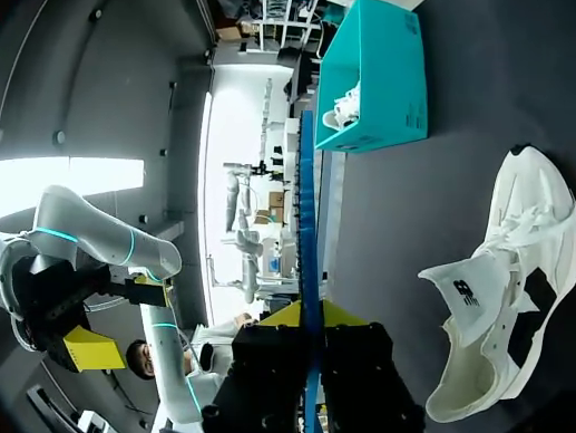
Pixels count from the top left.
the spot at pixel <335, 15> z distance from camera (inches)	102
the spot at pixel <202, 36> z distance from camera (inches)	137
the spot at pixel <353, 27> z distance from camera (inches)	16
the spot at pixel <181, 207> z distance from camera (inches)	184
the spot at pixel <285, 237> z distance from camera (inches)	181
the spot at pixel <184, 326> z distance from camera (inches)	201
